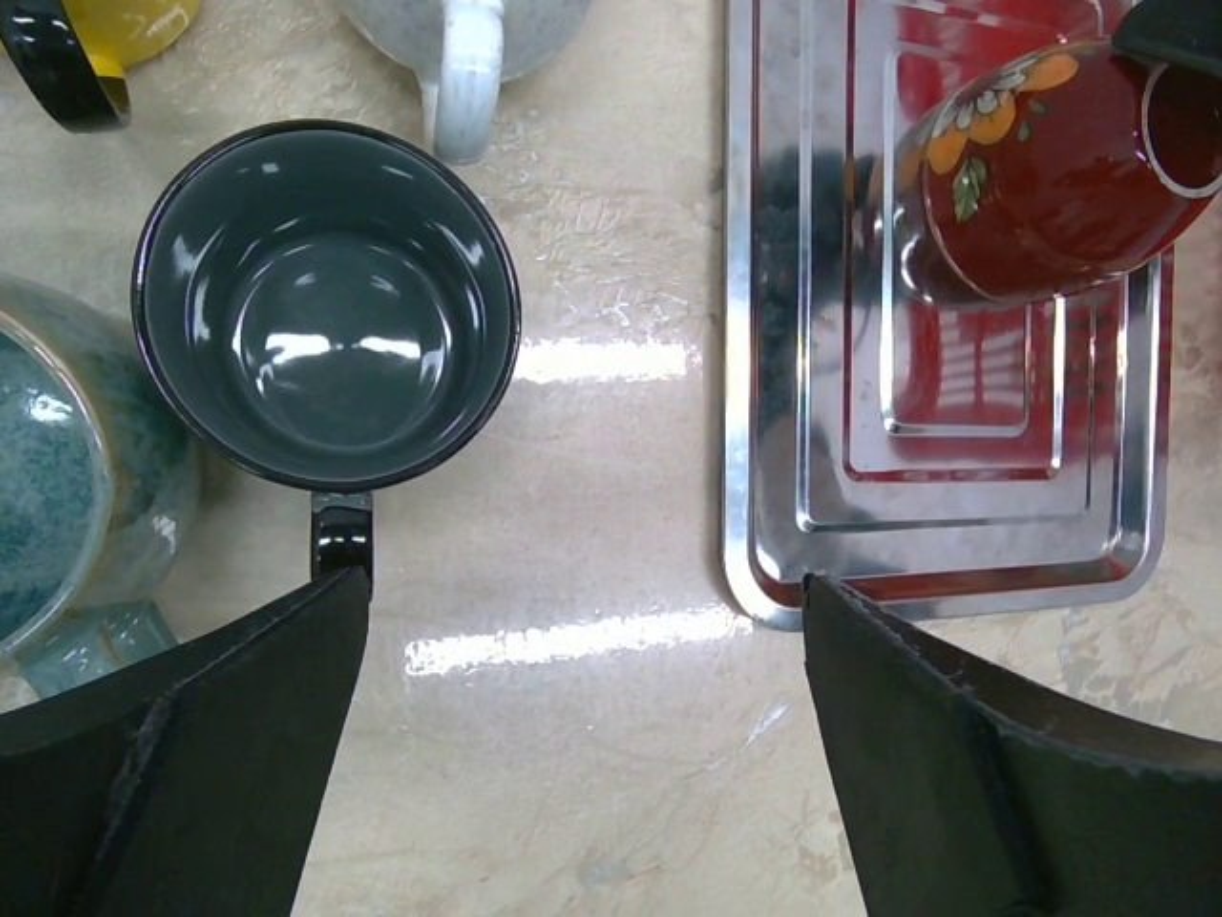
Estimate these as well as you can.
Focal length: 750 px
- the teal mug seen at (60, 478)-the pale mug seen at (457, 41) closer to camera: teal mug
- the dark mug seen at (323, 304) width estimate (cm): 9.0
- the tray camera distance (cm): 32.3
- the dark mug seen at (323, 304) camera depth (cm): 25.0
